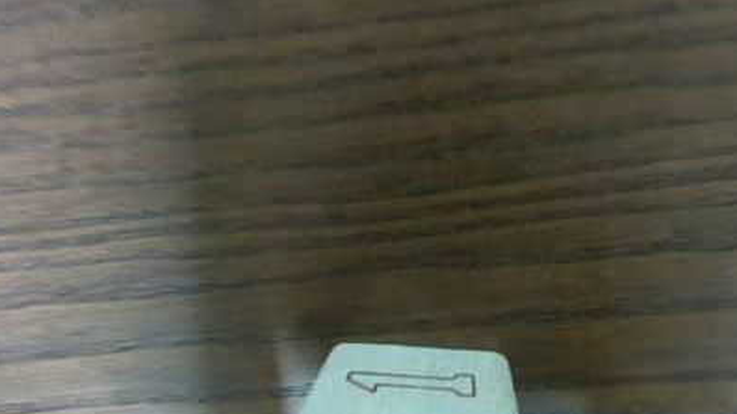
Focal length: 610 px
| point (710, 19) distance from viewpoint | 8.7 cm |
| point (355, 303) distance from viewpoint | 10.0 cm |
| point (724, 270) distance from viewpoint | 9.1 cm |
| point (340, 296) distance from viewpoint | 10.1 cm |
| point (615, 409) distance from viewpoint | 9.7 cm |
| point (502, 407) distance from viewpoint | 8.0 cm |
